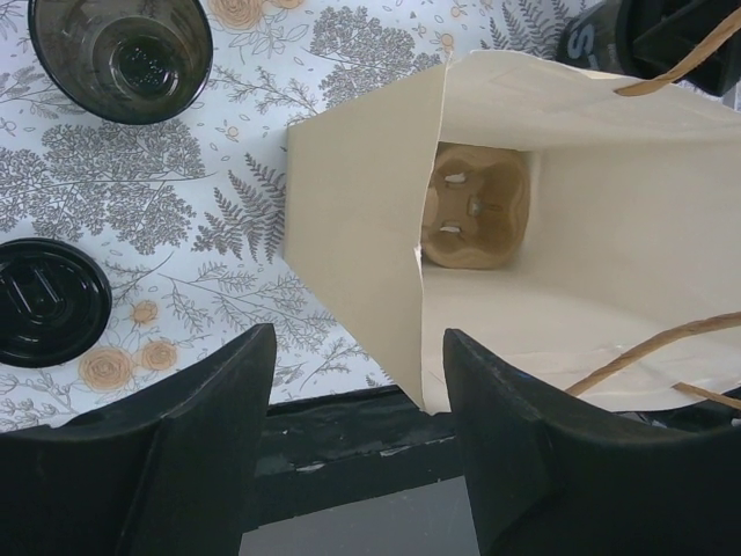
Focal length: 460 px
**Question:** How much does the wrist need to advance for the fingertips to be even with the lid located at column 54, row 290? A rough figure will do.
**Answer:** 118mm

**Question:** how far the bag located at column 629, row 255 from gripper fingers
A rough figure will do.
**Answer:** 247mm

**Question:** Is the lid located at column 54, row 290 on the left or right of the gripper as seen in the photo?
**Answer:** Left

